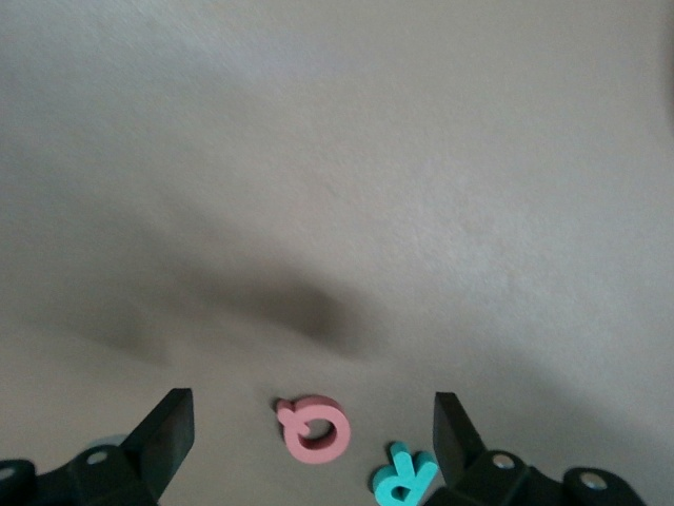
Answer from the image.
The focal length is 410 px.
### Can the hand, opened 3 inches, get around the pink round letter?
Yes.

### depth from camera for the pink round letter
Roughly 7.6 inches.

